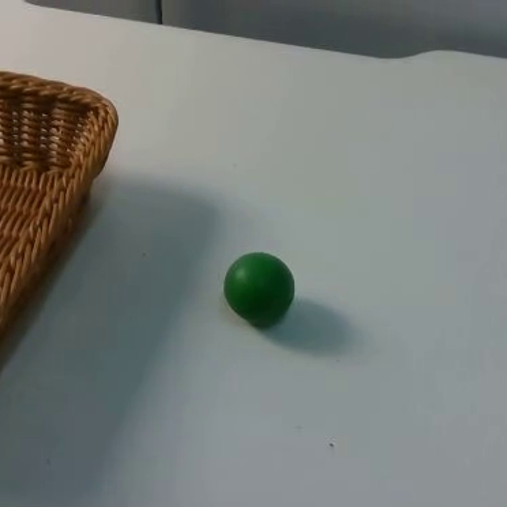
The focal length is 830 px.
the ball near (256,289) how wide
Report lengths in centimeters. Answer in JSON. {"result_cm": 4.3}
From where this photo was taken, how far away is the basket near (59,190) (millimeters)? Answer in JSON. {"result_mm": 515}
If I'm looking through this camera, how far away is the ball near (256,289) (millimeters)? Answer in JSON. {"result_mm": 486}
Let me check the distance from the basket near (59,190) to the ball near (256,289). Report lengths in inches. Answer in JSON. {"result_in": 5.5}
